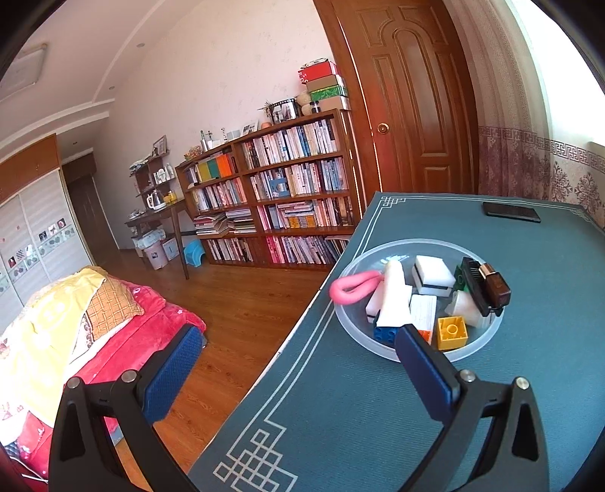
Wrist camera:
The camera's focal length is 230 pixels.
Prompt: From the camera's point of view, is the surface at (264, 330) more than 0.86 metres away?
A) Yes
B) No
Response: A)

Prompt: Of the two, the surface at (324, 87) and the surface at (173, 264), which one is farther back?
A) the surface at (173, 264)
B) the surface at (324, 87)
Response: A)

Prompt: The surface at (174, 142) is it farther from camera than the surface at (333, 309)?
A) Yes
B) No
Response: A)

